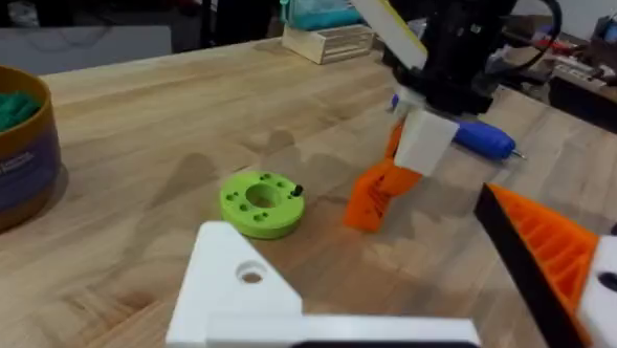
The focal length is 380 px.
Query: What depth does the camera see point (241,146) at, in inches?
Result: 20 in
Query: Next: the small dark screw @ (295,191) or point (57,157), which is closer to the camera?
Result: Point (57,157)
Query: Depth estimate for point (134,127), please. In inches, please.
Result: 19 in
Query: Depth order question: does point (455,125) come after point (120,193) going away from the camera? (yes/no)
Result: No
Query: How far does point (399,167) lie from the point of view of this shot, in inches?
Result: 14 in
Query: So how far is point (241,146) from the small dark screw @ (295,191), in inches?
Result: 5 in
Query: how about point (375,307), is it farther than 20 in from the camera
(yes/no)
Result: No
